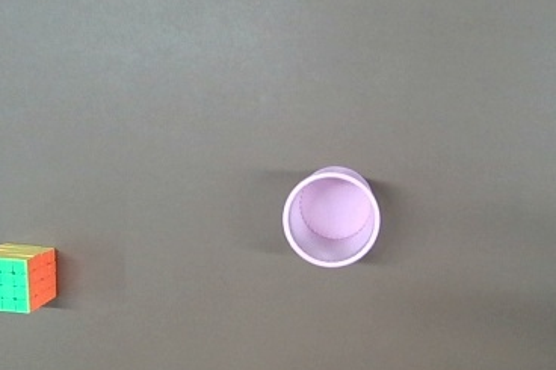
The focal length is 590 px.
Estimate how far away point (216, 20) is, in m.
0.600
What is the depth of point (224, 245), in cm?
65.4
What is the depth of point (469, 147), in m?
0.617
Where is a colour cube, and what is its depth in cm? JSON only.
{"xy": [15, 275], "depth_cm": 61.3}
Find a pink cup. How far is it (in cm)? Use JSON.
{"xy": [331, 212], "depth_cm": 63.1}
